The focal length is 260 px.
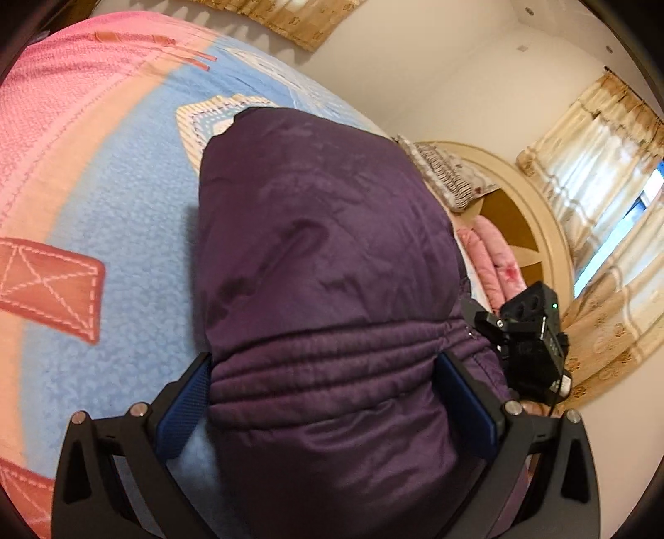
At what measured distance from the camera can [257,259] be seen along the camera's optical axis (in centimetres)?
9.6

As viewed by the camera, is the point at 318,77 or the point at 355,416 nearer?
the point at 355,416

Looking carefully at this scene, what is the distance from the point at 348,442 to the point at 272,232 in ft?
0.276

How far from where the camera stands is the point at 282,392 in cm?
7.7

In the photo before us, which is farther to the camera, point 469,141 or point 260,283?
point 469,141

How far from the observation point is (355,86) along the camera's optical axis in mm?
1588

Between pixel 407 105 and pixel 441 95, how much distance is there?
337 mm

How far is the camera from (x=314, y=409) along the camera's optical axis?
0.075 metres

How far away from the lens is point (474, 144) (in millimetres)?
1271

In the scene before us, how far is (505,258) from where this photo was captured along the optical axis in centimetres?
70.6

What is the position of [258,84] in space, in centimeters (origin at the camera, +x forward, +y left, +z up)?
(29.1, 9.9, 29.8)

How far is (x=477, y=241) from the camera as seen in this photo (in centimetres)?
80.0

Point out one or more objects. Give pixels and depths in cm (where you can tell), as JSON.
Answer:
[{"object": "pink quilt", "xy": [494, 257], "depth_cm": 73.5}, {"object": "fleecy blanket", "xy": [125, 232]}, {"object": "purple padded jacket", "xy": [324, 257]}, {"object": "curved cream headboard", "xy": [552, 232]}, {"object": "striped pillow", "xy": [448, 174], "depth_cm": 122.4}]

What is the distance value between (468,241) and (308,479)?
962 mm

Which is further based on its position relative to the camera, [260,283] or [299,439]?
[260,283]

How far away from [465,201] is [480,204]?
5.08 inches

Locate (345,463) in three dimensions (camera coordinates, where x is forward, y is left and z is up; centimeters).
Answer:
(7.3, -0.8, -6.5)

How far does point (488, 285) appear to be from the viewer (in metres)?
0.715
